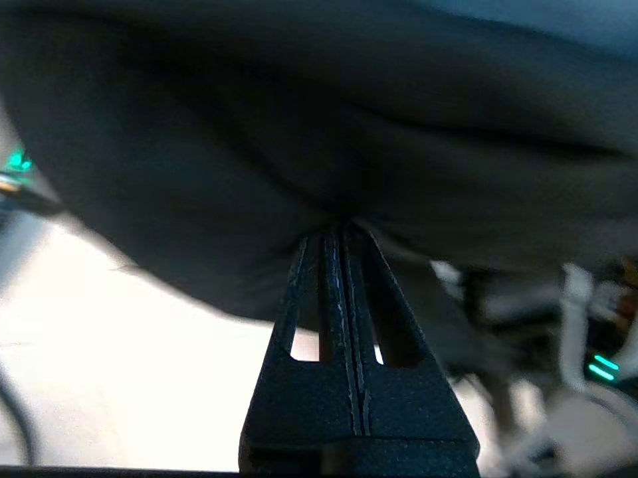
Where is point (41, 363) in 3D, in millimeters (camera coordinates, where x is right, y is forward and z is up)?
(-526, 777, -236)

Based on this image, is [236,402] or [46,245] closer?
[46,245]

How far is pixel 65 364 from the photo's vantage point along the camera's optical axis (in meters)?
0.79

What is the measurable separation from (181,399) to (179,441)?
0.406 ft

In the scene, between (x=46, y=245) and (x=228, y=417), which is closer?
(x=46, y=245)

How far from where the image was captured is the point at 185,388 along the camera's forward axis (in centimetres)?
87.7

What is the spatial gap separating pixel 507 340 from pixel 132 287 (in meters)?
0.64

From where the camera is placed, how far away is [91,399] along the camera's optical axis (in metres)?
0.84

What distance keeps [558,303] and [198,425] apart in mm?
750

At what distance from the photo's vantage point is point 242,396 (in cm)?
91.2

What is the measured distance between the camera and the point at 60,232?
67.0cm

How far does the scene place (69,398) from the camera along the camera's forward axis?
82.2cm

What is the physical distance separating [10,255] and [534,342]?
831mm

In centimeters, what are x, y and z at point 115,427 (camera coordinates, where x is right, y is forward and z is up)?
(-43.3, 87.8, -40.1)

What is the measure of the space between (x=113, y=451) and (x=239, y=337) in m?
0.40

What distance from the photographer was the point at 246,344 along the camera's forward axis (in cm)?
86.0

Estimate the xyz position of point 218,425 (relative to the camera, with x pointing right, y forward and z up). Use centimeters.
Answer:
(-22.5, 93.8, -41.5)

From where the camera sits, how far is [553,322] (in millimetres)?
687

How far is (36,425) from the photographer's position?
0.83 metres

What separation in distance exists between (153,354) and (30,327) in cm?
22.3
